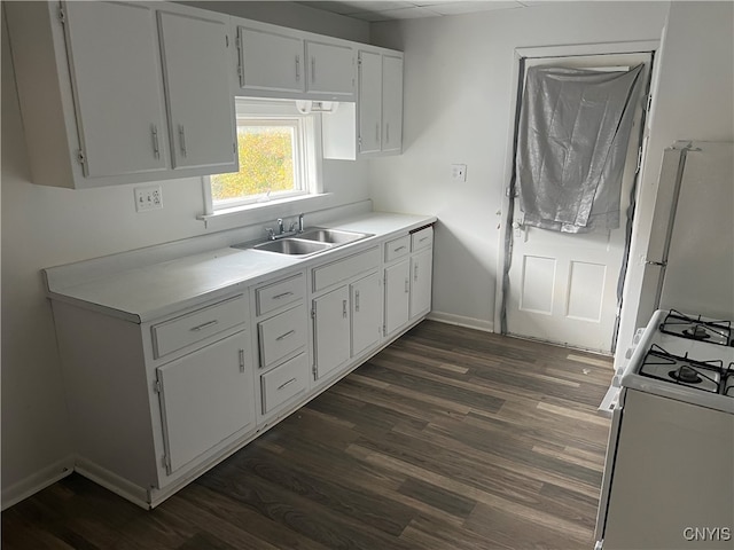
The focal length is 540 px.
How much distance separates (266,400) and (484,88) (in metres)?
2.66

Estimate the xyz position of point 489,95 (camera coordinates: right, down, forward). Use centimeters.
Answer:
(88, -130, 391)

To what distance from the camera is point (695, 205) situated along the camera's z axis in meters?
2.28

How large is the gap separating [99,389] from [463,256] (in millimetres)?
2826

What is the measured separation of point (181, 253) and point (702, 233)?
2513mm

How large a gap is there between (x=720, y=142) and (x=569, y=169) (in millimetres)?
1309

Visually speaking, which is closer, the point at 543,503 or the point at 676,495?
the point at 676,495

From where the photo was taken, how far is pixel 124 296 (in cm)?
231

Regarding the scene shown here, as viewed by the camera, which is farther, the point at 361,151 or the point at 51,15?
the point at 361,151

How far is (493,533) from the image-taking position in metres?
2.22

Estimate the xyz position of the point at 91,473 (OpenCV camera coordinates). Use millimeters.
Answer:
(-1298, 937, 2547)

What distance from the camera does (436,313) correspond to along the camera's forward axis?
4.56 m

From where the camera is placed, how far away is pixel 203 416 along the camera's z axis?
2477 mm

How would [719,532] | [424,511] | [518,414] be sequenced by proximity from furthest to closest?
[518,414] → [424,511] → [719,532]

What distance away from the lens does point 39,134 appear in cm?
217

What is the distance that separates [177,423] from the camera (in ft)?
7.70

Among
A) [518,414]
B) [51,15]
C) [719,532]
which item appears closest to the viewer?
[719,532]

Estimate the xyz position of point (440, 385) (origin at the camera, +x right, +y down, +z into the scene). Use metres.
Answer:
(0.47, 0.70, 3.45)

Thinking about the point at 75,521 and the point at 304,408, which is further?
the point at 304,408

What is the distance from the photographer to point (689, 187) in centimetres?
227

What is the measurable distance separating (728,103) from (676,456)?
175 cm

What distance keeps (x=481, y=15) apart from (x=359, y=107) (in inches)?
43.0

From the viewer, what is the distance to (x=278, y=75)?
9.73 ft
